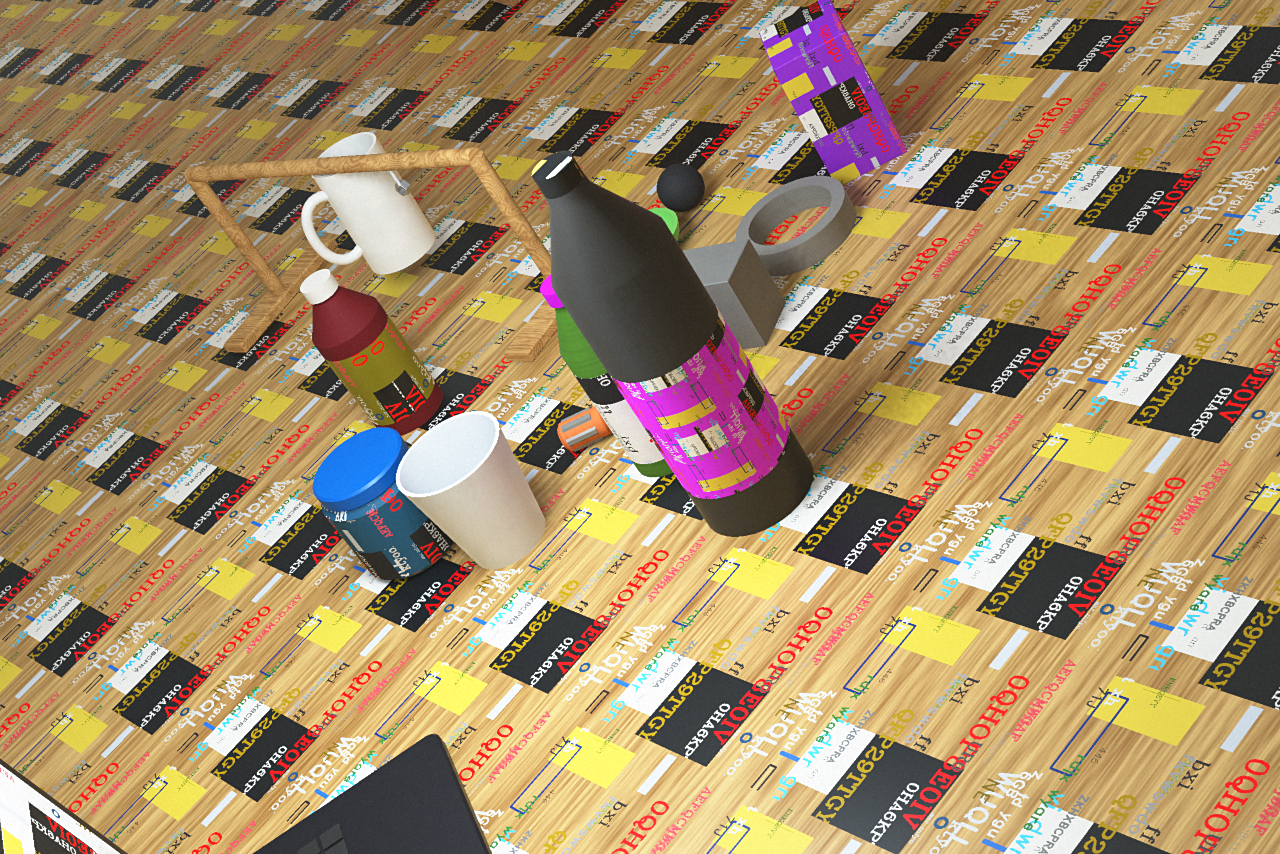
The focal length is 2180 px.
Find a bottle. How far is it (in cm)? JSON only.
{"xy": [671, 353], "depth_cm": 146.5}
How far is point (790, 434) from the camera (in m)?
1.557
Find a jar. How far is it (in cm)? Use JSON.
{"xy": [377, 506], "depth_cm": 168.3}
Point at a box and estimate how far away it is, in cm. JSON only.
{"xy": [832, 91], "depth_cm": 179.8}
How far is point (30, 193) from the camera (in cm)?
279.5
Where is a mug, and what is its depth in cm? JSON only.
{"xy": [369, 212], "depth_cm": 200.7}
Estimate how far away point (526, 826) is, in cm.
144.7
